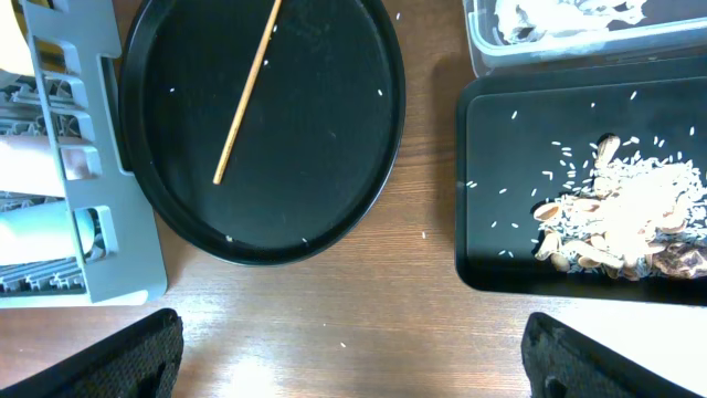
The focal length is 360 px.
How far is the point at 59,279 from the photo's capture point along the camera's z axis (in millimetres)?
523

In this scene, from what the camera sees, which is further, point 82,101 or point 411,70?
point 82,101

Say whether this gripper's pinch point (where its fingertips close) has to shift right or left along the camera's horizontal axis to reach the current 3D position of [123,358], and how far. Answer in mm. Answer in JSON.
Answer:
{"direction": "left", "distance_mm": 46}

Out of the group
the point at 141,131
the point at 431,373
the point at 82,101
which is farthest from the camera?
the point at 141,131

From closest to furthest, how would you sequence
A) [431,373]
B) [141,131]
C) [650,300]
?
[650,300], [431,373], [141,131]

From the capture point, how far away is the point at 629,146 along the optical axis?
0.31 metres

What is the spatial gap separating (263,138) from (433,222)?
0.701 feet

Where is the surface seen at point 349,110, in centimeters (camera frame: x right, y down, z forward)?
(-0.1, -9.3, 37.9)

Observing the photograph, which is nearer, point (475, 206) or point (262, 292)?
point (475, 206)

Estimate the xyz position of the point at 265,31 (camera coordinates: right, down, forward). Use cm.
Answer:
(-9.4, -18.5, 39.6)

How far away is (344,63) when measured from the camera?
37.4 centimetres

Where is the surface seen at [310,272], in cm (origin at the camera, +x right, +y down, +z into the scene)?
(-4.6, 8.7, 42.1)

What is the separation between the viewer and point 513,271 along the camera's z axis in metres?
0.35

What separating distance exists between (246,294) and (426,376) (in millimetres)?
236

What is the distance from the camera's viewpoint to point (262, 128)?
415mm

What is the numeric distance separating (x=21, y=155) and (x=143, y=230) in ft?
0.48

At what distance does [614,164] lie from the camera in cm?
31.2

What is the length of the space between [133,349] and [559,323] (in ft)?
0.31

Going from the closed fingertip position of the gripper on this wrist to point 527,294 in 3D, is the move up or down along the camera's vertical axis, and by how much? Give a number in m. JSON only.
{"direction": "down", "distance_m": 0.053}

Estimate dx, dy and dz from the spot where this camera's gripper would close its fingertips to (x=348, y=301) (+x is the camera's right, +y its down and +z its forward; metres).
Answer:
(-0.002, 0.083, 0.316)

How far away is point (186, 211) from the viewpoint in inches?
18.28

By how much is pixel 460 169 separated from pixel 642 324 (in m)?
0.21

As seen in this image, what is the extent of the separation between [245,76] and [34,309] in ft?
1.79

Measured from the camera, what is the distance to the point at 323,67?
0.38 meters

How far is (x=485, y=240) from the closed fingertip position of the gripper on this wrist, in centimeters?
29.3

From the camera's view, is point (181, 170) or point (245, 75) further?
point (181, 170)

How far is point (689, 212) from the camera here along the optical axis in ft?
0.98
